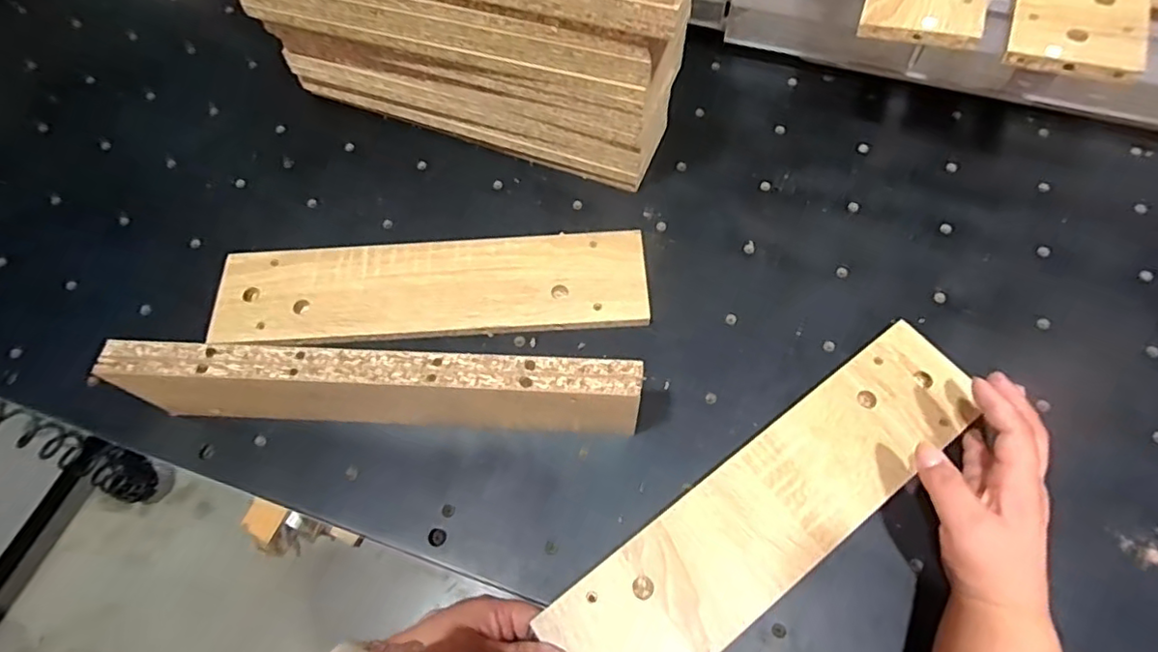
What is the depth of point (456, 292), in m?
0.52
